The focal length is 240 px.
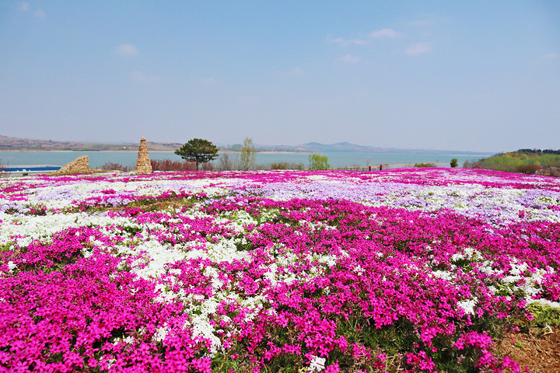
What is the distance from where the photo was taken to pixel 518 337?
373cm

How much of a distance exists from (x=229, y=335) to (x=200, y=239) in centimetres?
349

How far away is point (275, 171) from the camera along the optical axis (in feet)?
117

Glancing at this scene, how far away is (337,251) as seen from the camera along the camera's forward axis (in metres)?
6.15

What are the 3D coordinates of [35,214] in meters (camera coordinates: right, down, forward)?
(-8.84, 1.03, 8.73)

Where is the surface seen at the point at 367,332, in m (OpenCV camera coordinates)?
(1.38, 2.30, 3.81)

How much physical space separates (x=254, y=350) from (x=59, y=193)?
1429cm

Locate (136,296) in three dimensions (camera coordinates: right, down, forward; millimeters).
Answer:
(-2410, 1848, 4059)

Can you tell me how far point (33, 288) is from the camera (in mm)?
4137

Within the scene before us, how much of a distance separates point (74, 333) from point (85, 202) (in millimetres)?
9015

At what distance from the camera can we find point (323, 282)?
4.76 metres

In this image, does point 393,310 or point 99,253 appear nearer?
point 393,310

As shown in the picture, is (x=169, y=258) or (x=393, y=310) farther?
(x=169, y=258)

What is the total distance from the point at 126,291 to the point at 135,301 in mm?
390

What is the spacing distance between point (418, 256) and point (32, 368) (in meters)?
7.08

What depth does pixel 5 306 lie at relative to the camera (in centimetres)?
356

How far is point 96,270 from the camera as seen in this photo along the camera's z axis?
15.8 feet

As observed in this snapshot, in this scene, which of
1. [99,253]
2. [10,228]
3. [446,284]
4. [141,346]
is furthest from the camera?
[10,228]

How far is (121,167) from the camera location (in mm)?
46438

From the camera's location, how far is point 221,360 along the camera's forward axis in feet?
10.8

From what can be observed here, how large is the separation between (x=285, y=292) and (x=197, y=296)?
1590 mm

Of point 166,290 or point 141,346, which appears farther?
point 166,290

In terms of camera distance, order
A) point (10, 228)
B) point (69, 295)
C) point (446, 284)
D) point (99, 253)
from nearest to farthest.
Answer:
point (69, 295), point (446, 284), point (99, 253), point (10, 228)
